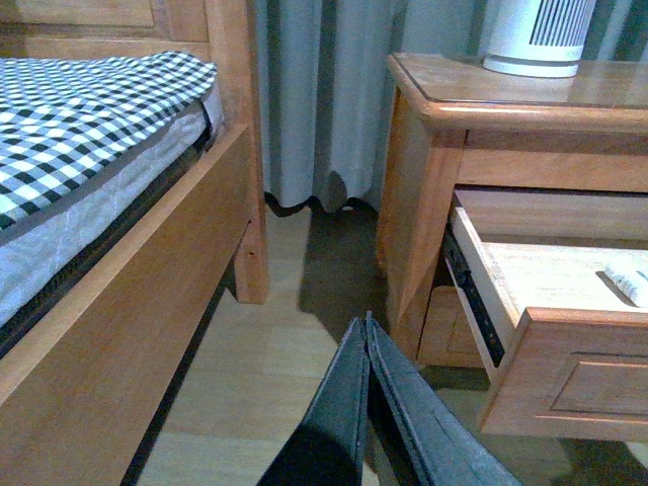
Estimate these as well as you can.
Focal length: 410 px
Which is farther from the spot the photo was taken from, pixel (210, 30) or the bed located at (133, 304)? pixel (210, 30)
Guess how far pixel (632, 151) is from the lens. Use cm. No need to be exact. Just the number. 41
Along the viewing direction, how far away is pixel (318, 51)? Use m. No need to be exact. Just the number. 0.91
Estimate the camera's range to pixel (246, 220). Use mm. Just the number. 661
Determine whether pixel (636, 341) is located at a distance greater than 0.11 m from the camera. yep
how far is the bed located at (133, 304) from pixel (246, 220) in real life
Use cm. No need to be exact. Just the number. 35
